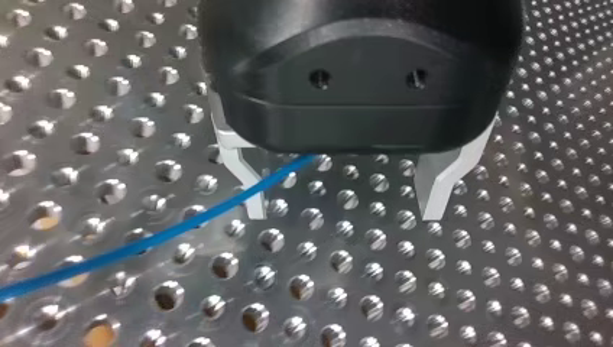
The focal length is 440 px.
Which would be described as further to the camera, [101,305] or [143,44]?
[143,44]

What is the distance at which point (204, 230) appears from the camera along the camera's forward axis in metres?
0.151

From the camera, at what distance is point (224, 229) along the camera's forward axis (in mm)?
154

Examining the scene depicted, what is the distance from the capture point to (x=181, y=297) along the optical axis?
0.138m

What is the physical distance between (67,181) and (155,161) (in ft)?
0.093

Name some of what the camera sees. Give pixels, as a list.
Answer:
- blue cable [146, 240]

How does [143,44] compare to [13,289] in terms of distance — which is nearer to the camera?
[13,289]

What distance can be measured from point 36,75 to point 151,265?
0.080 metres

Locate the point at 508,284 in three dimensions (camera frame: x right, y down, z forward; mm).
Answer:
(86, 42, 193)

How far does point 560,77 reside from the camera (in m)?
0.307

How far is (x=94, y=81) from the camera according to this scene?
0.534ft

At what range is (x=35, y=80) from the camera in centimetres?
15.4

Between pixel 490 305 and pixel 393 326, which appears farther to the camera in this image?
pixel 490 305

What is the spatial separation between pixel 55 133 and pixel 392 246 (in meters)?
0.130

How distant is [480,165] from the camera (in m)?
0.226

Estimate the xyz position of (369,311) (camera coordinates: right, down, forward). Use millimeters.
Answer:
(21, 45, 160)

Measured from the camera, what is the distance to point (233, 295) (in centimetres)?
14.4

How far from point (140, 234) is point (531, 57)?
0.931 feet
